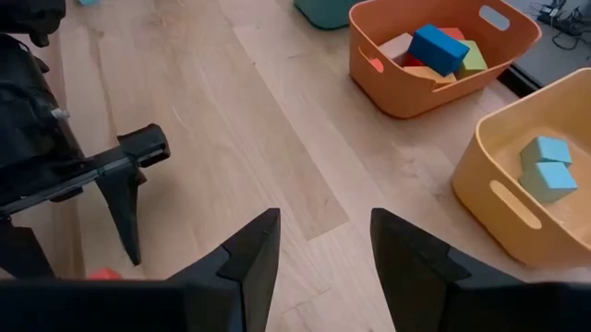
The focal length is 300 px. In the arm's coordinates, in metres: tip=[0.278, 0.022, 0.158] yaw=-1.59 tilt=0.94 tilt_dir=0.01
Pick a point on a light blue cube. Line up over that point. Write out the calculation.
Light blue cube: pixel (547, 180)
Where the gripper would land: (317, 300)
Error right in the image ≈ 0.227 m
Error up in the image ≈ 0.103 m
Image right, in the arm's axes = (cos(yaw), sin(yaw)) = (cos(-1.59), sin(-1.59)) = (-0.019, -1.000)
Image up, in the arm's axes = (-sin(yaw), cos(yaw)) = (1.000, -0.019)
Move = error right × image right + error up × image up = 0.227 × (-0.019, -1.000) + 0.103 × (1.000, -0.019) = (0.099, -0.229) m
Goal = tip + move = (0.278, 0.022) + (0.099, -0.229) = (0.377, -0.207) m
Length of the move = √(0.099² + (-0.229)²) = 0.249 m
Lined up already (within 0.02 m)? 0.249 ≥ 0.02, so no
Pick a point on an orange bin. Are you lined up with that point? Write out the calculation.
Orange bin: pixel (404, 95)
Where the gripper would land: (317, 300)
Error right in the image ≈ 0.101 m
Error up in the image ≈ 0.198 m
Image right, in the arm's axes = (cos(yaw), sin(yaw)) = (cos(-1.59), sin(-1.59)) = (-0.019, -1.000)
Image up, in the arm's axes = (-sin(yaw), cos(yaw)) = (1.000, -0.019)
Move = error right × image right + error up × image up = 0.101 × (-0.019, -1.000) + 0.198 × (1.000, -0.019) = (0.196, -0.105) m
Goal = tip + move = (0.278, 0.022) + (0.196, -0.105) = (0.474, -0.083) m
Length of the move = √(0.196² + (-0.105)²) = 0.222 m
Lined up (within 0.02 m)? 0.222 ≥ 0.02, so no
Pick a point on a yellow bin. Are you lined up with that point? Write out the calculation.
Yellow bin: pixel (542, 231)
Where the gripper would land: (317, 300)
Error right in the image ≈ 0.173 m
Error up in the image ≈ 0.039 m
Image right, in the arm's axes = (cos(yaw), sin(yaw)) = (cos(-1.59), sin(-1.59)) = (-0.019, -1.000)
Image up, in the arm's axes = (-sin(yaw), cos(yaw)) = (1.000, -0.019)
Move = error right × image right + error up × image up = 0.173 × (-0.019, -1.000) + 0.039 × (1.000, -0.019) = (0.036, -0.174) m
Goal = tip + move = (0.278, 0.022) + (0.036, -0.174) = (0.314, -0.152) m
Length of the move = √(0.036² + (-0.174)²) = 0.178 m
Lined up (within 0.02 m)? 0.178 ≥ 0.02, so no
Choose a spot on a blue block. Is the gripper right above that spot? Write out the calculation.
Blue block: pixel (436, 49)
Where the gripper would land: (317, 300)
Error right in the image ≈ 0.150 m
Error up in the image ≈ 0.267 m
Image right, in the arm's axes = (cos(yaw), sin(yaw)) = (cos(-1.59), sin(-1.59)) = (-0.019, -1.000)
Image up, in the arm's axes = (-sin(yaw), cos(yaw)) = (1.000, -0.019)
Move = error right × image right + error up × image up = 0.150 × (-0.019, -1.000) + 0.267 × (1.000, -0.019) = (0.264, -0.155) m
Goal = tip + move = (0.278, 0.022) + (0.264, -0.155) = (0.542, -0.133) m
Length of the move = √(0.264² + (-0.155)²) = 0.306 m
Lined up (within 0.02 m)? 0.306 ≥ 0.02, so no
